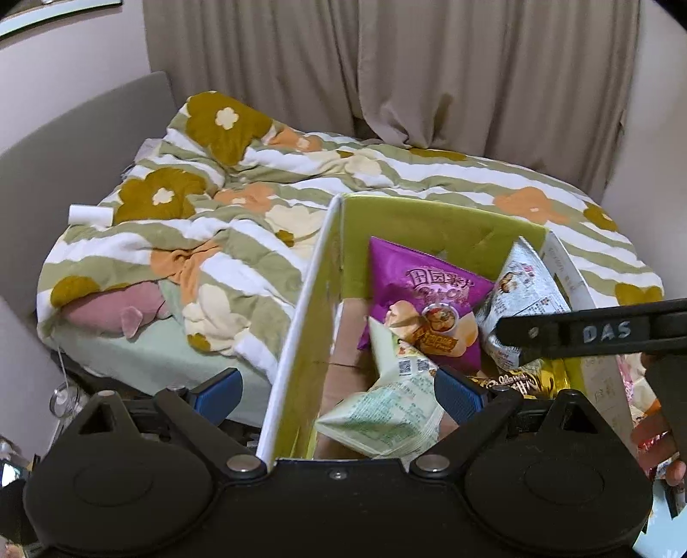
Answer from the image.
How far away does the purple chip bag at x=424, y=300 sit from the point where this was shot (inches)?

I'd estimate 10 inches.

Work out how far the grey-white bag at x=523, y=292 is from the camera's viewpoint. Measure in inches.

10 inches.

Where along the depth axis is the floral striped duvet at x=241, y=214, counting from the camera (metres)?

Approximately 0.71 metres.

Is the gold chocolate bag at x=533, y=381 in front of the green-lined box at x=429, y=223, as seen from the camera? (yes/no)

Yes.

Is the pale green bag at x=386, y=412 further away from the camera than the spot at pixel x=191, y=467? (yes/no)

Yes.

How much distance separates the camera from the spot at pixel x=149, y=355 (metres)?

The camera is 0.57 metres from the spot at pixel x=149, y=355.

